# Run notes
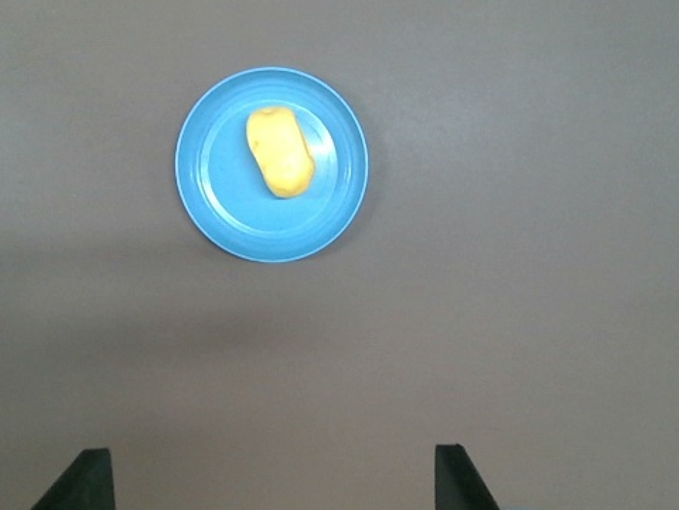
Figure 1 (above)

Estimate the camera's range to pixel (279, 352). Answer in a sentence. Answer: The distance between the lens and pixel (279, 352) is 60.4 cm.
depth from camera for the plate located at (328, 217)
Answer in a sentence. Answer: Relative to the camera, the plate located at (328, 217) sits at a depth of 57.3 cm.
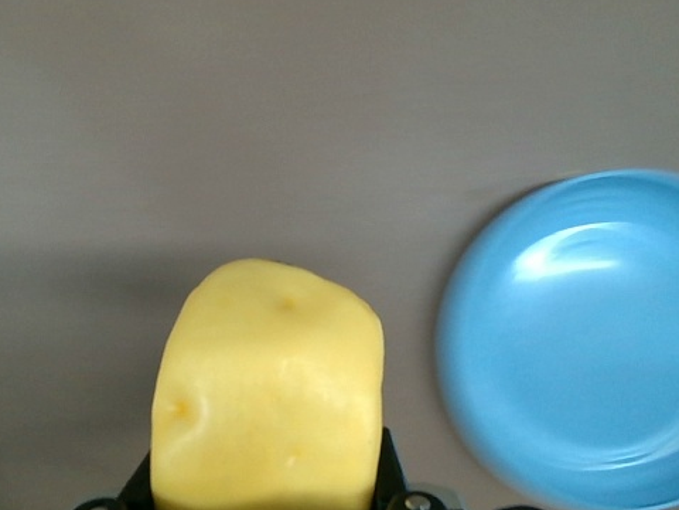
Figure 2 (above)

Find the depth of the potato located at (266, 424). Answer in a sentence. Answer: In camera coordinates, the potato located at (266, 424) has a depth of 11.8 cm.
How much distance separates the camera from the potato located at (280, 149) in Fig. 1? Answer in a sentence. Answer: The distance between the lens and the potato located at (280, 149) in Fig. 1 is 52.6 cm.
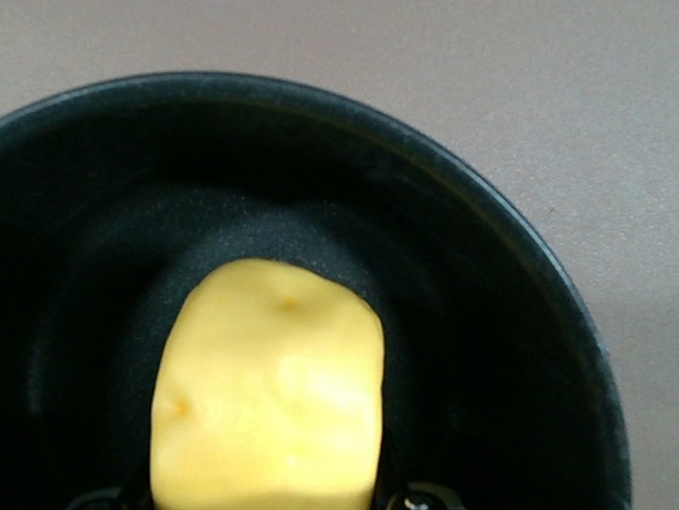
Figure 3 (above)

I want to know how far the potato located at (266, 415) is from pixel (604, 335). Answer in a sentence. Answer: As the crow flies, the potato located at (266, 415) to pixel (604, 335) is 13.2 cm.
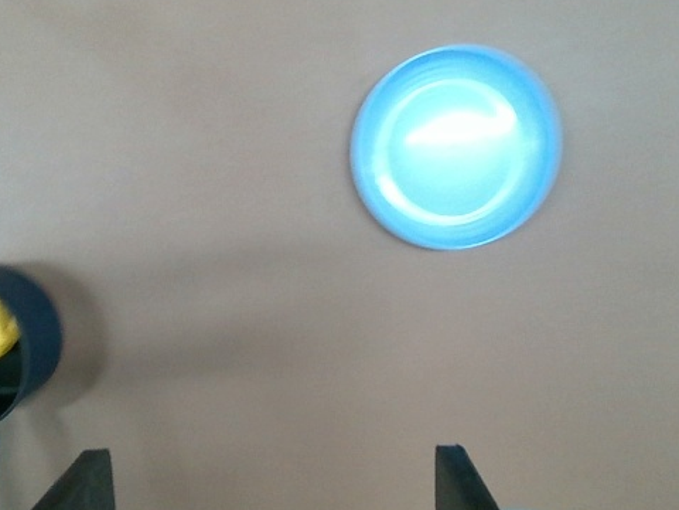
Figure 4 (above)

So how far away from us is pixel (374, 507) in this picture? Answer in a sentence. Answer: The distance between the lens and pixel (374, 507) is 62.2 cm.
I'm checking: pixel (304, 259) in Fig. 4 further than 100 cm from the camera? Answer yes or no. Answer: no
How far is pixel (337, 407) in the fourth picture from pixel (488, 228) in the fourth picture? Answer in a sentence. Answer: Pixel (488, 228) in the fourth picture lies at a distance from pixel (337, 407) in the fourth picture of about 25.2 cm.
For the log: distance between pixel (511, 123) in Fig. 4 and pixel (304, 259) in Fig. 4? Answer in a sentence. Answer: The segment joining pixel (511, 123) in Fig. 4 and pixel (304, 259) in Fig. 4 has a length of 25.0 cm.
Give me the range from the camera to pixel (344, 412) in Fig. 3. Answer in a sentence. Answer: Pixel (344, 412) in Fig. 3 sits 12.2 cm from the camera.
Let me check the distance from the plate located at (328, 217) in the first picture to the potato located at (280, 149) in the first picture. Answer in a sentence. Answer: The distance from the plate located at (328, 217) in the first picture to the potato located at (280, 149) in the first picture is 9.0 cm.
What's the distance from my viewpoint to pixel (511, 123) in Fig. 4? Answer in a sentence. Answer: The distance from the camera to pixel (511, 123) in Fig. 4 comes out to 55.2 cm.
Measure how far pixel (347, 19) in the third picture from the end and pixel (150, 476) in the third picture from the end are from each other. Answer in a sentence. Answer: Pixel (150, 476) in the third picture from the end lies at a distance from pixel (347, 19) in the third picture from the end of about 28.5 cm.
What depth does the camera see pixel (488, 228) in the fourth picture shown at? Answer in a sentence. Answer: Looking through the camera, pixel (488, 228) in the fourth picture shown is about 56.0 cm away.
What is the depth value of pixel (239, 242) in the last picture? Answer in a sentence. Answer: Pixel (239, 242) in the last picture lies at roughly 58.7 cm from the camera.
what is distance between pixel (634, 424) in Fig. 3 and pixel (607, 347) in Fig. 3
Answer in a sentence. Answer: From pixel (634, 424) in Fig. 3 to pixel (607, 347) in Fig. 3 it is 2.9 cm.
